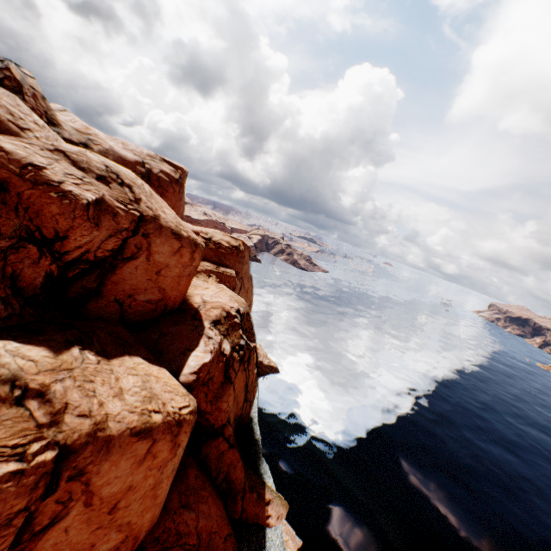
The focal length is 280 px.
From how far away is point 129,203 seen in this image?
70.2 ft

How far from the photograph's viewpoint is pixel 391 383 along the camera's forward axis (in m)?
58.9

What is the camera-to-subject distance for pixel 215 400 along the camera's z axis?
79.0 feet

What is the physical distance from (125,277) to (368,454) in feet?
125

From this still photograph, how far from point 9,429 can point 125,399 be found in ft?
16.0

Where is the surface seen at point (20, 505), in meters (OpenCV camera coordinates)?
(-9.48, 8.56, 10.23)

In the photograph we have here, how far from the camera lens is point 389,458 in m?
38.4

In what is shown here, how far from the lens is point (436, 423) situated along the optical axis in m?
50.3

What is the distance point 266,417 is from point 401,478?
1894 centimetres

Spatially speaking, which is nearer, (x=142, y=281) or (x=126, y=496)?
(x=126, y=496)

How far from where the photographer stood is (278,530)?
25.2 m

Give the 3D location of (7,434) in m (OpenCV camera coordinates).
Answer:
(-10.52, 6.23, 10.80)

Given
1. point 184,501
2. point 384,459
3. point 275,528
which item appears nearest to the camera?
point 184,501

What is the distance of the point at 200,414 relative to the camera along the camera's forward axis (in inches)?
900

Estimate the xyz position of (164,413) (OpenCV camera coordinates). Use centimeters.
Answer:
(-662, 821, 1636)

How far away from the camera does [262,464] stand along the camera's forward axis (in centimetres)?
3102

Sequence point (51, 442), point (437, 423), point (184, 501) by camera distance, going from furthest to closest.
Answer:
point (437, 423) > point (184, 501) > point (51, 442)

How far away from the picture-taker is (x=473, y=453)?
45438 mm

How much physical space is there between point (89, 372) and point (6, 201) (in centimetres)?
1072

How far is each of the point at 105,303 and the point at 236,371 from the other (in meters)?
13.0

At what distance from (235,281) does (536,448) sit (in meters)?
66.0

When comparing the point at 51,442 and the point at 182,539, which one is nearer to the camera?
the point at 51,442

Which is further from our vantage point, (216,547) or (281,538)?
(281,538)
